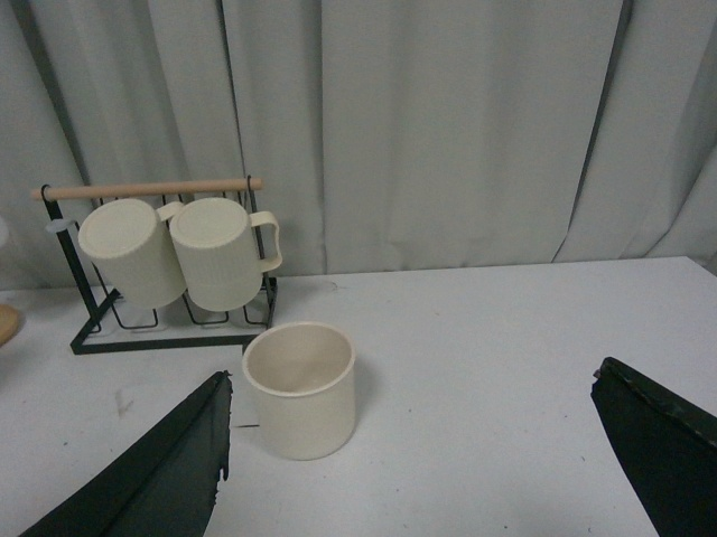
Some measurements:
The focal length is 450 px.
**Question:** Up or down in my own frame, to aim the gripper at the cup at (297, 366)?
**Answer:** Down.

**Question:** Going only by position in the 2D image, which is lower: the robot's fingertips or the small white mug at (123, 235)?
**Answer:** The robot's fingertips.

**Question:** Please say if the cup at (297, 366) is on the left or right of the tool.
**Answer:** Left.

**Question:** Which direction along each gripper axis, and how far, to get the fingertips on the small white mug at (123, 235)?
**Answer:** Left: 23.5 cm, down: 11.2 cm and forward: 31.1 cm.

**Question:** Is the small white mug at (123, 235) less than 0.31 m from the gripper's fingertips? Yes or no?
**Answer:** No.

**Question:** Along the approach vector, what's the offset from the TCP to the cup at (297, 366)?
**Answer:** 26.2 cm.

